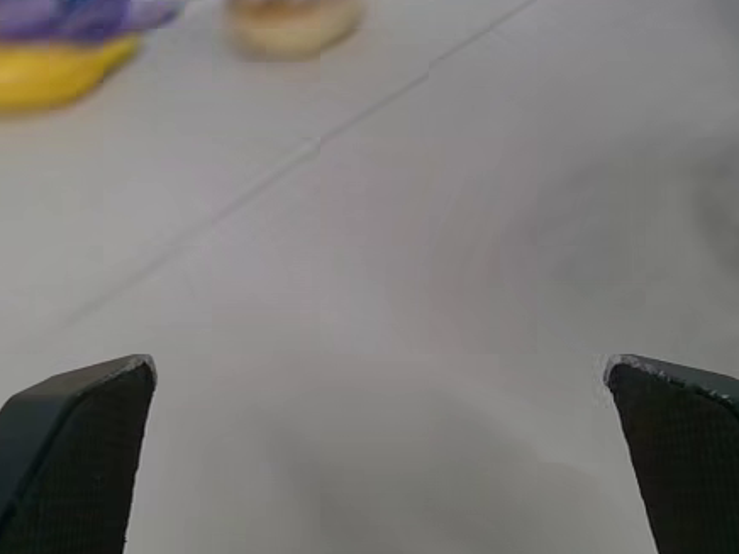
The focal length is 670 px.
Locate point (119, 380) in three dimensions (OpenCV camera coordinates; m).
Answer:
(-0.033, 0.013, 0.084)

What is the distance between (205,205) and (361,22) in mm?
184

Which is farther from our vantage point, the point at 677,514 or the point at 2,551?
the point at 677,514

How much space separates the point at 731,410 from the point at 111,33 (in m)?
0.393

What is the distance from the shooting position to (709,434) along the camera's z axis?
3.11 inches

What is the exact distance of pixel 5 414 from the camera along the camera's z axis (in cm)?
6.9

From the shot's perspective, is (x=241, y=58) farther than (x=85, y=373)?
Yes

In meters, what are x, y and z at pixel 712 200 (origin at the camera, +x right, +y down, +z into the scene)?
(0.153, -0.034, 0.311)

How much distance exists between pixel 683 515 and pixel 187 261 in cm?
22.7

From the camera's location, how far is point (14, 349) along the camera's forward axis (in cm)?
23.8

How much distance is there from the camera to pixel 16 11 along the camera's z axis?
1.161 ft

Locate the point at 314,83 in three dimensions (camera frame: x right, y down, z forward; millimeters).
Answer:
(-31, -105, 370)

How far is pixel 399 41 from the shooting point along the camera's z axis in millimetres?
405

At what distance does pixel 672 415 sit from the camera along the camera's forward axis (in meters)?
0.087

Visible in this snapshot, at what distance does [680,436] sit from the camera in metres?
0.085

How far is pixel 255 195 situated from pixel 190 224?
3.3 centimetres

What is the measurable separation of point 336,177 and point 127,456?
0.244 m

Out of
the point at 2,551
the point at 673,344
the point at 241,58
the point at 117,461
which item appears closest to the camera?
the point at 2,551

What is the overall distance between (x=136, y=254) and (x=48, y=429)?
0.727 feet

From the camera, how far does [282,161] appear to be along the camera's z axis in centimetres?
32.3

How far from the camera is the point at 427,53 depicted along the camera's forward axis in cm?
39.8

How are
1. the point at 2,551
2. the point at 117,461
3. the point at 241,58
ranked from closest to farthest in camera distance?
the point at 2,551 → the point at 117,461 → the point at 241,58
